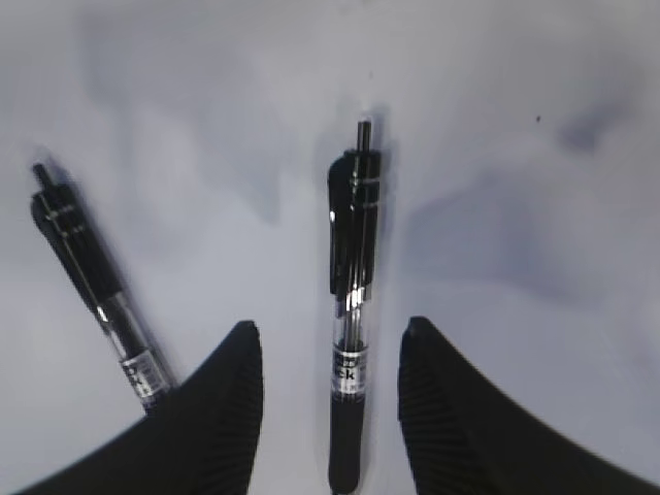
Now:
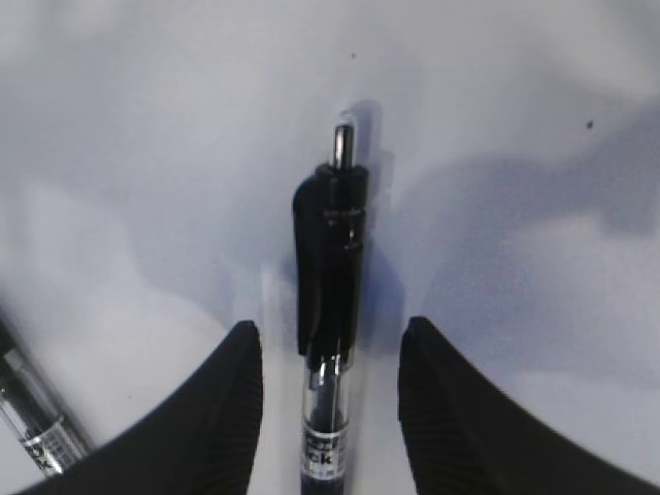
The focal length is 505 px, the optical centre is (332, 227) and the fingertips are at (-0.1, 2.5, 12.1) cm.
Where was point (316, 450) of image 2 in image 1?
[342, 367]
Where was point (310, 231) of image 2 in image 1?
[339, 197]
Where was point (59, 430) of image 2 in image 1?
[149, 355]
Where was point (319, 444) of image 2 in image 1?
[344, 362]
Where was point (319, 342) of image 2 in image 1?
[345, 278]
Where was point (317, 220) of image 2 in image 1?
[344, 187]
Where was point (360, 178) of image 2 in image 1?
[375, 157]
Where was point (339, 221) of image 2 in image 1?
[360, 186]
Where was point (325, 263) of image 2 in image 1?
[350, 218]
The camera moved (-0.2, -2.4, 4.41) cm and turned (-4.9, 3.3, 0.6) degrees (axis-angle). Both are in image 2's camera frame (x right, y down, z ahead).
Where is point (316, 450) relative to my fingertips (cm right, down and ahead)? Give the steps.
Match in image 1: (342, 367)
Lens distortion: small
Without the rotation = (342, 367) rotated by (4.9, -3.3, -0.6) degrees = (314, 322)
Disparity in y = 322 − 450 = -128 px
Pixels from centre = 322 − 227 = 95 px
Depth = (focal length × move down − pixels from centre × move ahead) ÷ disparity = (505 × (-2.4) − 95 × 4.41) ÷ (-128) = (-1212 − 418.95) ÷ (-128) = -1630.95 ÷ (-128) = 12.7 cm
Right of the camera = (x − centre x) × depth ÷ focal length = (316 − 332) × 12.7 ÷ 505 = -0.4 cm
Down from the camera = (y − centre y) × depth ÷ focal length = (450 − 227) × 12.7 ÷ 505 = 5.6 cm
Offset = (right, down, depth) − fingertips = (-0.4, 5.6, 12.7) − (-0.1, 2.5, 12.1) = (-0.3, 3.1, 0.6) cm
Is that point where the fingertips would close? no
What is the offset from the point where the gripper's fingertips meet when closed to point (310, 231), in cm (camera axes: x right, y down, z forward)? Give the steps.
Match in image 1: (339, 197)
Lens distortion: small
Without the rotation = (339, 197) rotated by (4.9, -3.3, -0.6) degrees = (309, 153)
Disparity in y = 153 − 231 = -78 px
Pixels from centre = 153 − 227 = -74 px
Depth = (focal length × move down − pixels from centre × move ahead) ÷ disparity = (505 × (-2.4) − (-74) × 4.41) ÷ (-78) = (-1212 − (-326.34)) ÷ (-78) = -885.66 ÷ (-78) = 11.4 cm
Right of the camera = (x − centre x) × depth ÷ focal length = (310 − 332) × 11.4 ÷ 505 = -0.5 cm
Down from the camera = (y − centre y) × depth ÷ focal length = (231 − 227) × 11.4 ÷ 505 = 0.1 cm
Offset = (right, down, depth) − fingertips = (-0.5, 0.1, 11.4) − (-0.1, 2.5, 12.1) = (-0.4, -2.4, -0.7) cm
Is that point where the fingertips would close? no
